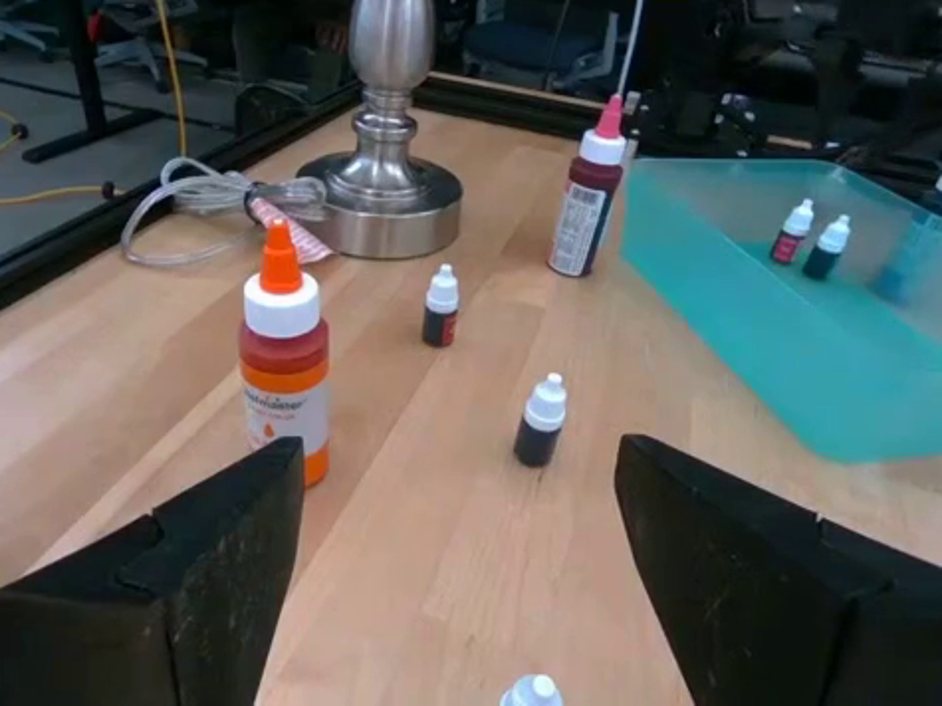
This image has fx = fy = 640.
- Which direction word would guide someone correctly about where the pink-topped bottle at (x=597, y=163) is relative to the orange-topped bottle at (x=286, y=328), left or right?
1: left 2: right
- 2
- After applying np.flipud to the image, which would appear lower, the tiny bottle at (x=445, y=286) or the pink-topped bottle at (x=597, y=163)?
1: the pink-topped bottle 2: the tiny bottle
- 1
- Suppose the orange-topped bottle at (x=286, y=328) is dragged straight away from the pink-topped bottle at (x=597, y=163). Which way does it move in the camera's view, right or left?
1: left 2: right
- 1
